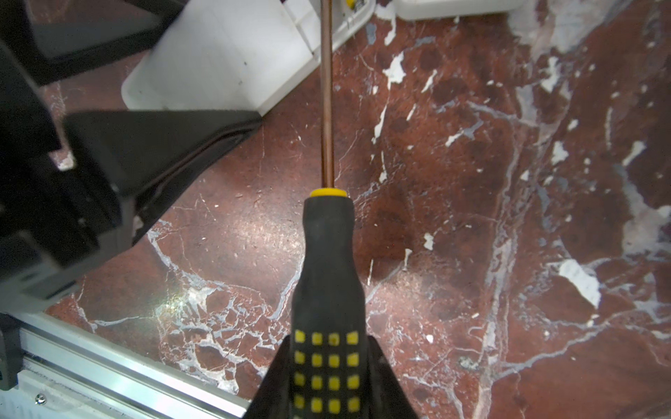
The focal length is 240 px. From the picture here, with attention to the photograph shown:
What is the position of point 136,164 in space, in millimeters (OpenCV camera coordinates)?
(-49, -11, 60)

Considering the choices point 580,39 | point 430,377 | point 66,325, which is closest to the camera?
point 580,39

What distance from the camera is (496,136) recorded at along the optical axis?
111 millimetres

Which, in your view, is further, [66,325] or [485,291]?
[66,325]

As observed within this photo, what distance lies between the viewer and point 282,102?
12.6 cm

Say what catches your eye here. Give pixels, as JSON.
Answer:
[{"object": "screwdriver", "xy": [328, 261]}]

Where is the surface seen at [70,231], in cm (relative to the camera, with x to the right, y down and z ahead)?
(-6.8, 0.5, 6.3)

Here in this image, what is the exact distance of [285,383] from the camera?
62 mm

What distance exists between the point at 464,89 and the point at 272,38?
90mm

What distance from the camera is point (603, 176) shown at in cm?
10.6

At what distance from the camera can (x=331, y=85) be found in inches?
3.87

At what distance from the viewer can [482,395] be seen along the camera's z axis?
139mm

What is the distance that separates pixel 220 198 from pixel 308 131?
0.067 metres

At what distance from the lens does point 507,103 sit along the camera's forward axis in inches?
4.22

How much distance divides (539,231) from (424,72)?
0.300ft

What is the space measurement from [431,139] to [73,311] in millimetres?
290

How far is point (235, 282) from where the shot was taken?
0.155 m

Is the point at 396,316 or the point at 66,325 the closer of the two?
the point at 396,316
